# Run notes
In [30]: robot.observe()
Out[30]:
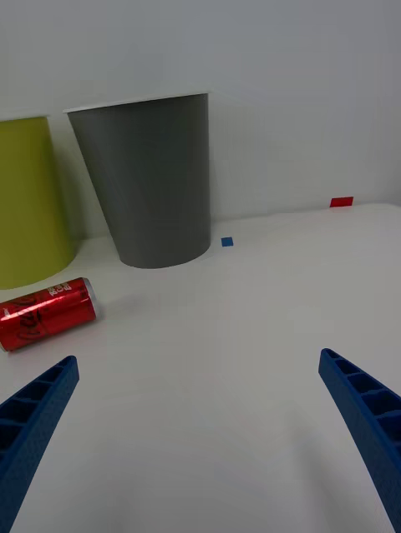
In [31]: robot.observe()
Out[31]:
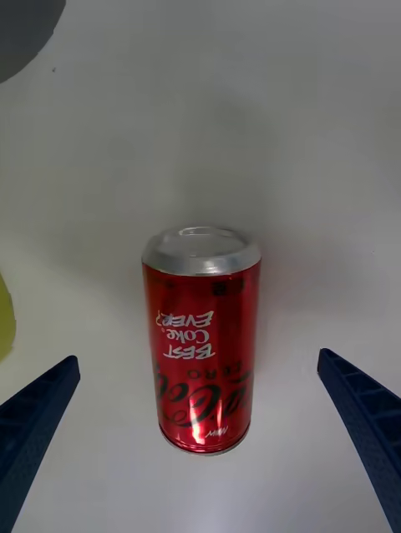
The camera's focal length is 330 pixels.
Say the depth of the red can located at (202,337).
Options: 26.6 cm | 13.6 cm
13.6 cm
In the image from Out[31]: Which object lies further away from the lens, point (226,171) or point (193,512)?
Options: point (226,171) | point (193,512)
point (193,512)
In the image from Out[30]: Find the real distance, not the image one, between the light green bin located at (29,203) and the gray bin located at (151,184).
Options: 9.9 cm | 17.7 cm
17.7 cm
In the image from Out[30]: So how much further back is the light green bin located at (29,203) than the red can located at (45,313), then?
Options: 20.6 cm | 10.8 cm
10.8 cm
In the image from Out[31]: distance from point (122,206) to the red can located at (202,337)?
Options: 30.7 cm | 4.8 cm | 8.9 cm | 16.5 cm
8.9 cm
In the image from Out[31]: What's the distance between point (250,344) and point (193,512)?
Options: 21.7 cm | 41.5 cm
21.7 cm
